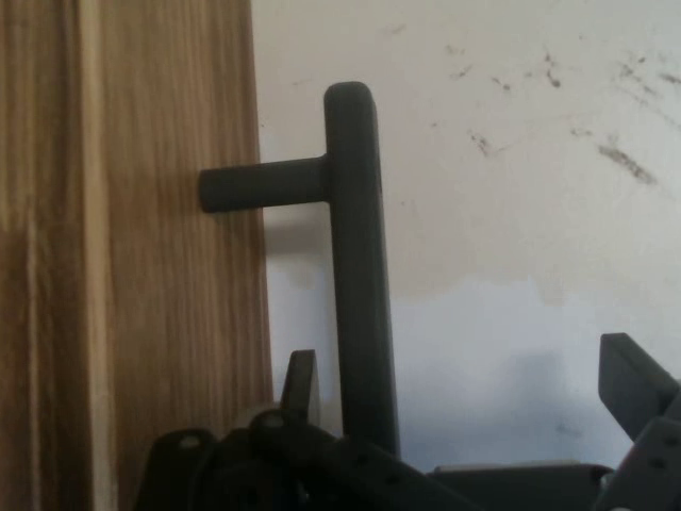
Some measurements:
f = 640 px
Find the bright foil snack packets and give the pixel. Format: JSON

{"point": null}

Of the point at (x=57, y=172) and the point at (x=500, y=448), which has the smaller depth? Format: JSON

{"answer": "point at (x=57, y=172)"}

Point to the bar. Format: JSON

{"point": [355, 266]}

